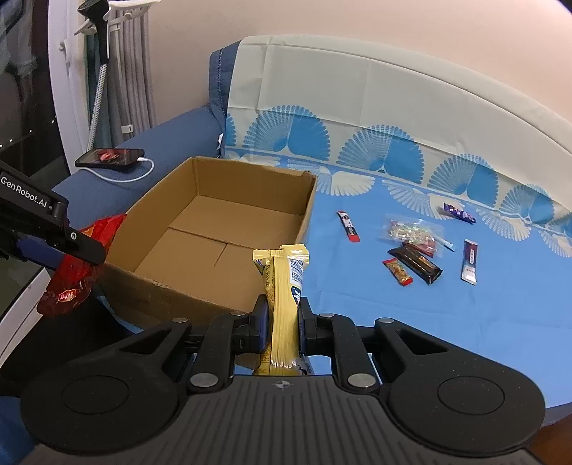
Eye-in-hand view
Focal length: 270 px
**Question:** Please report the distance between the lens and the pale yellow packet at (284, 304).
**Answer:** 119 mm or so.

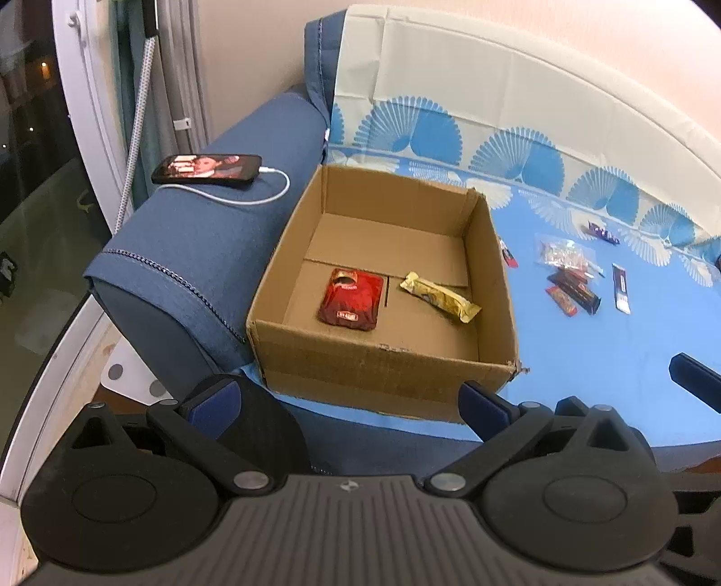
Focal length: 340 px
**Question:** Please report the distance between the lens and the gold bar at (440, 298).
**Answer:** 472 mm or so.

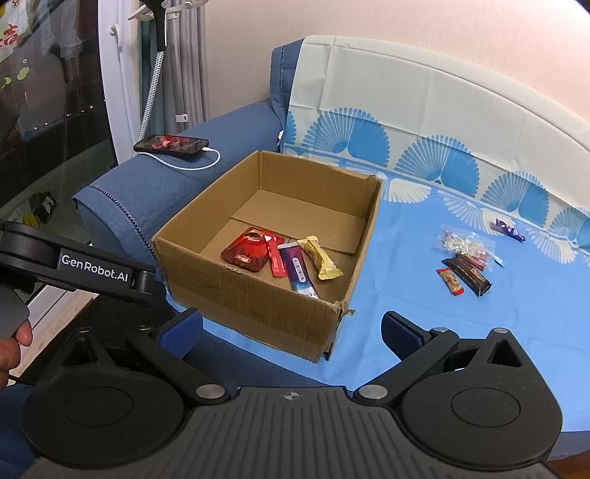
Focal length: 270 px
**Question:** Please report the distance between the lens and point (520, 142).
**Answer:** 562 mm or so.

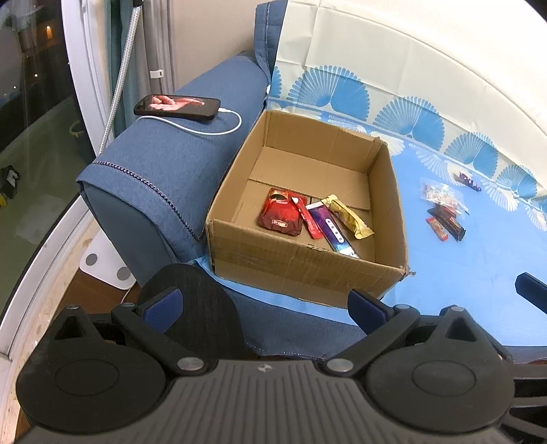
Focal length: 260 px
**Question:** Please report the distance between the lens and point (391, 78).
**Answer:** 650 mm or so.

